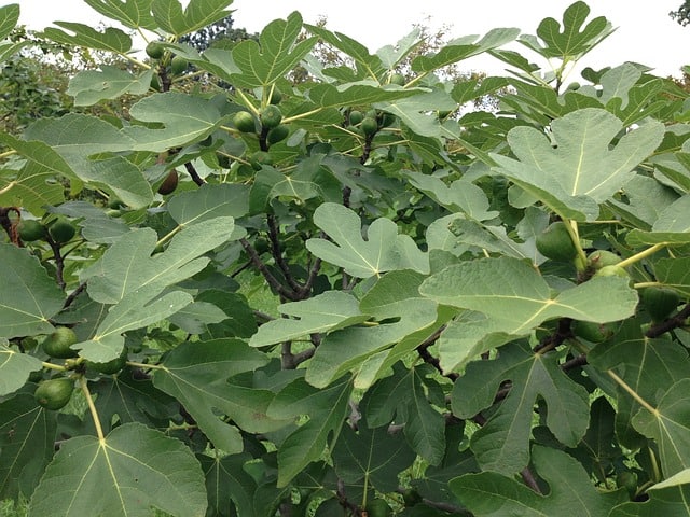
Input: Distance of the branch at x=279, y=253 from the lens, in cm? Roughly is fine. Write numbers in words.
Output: One hundred seventy-one centimetres.
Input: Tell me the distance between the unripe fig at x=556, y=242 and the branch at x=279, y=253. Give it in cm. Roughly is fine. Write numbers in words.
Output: Seventy centimetres.
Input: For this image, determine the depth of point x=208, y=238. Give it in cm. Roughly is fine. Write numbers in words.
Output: One hundred nineteen centimetres.
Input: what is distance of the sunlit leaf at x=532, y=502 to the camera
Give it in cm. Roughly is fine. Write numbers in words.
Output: One hundred nine centimetres.
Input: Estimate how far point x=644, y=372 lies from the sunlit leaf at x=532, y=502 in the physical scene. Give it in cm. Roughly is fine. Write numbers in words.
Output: Nineteen centimetres.
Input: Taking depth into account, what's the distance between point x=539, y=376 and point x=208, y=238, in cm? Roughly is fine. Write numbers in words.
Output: Forty-one centimetres.
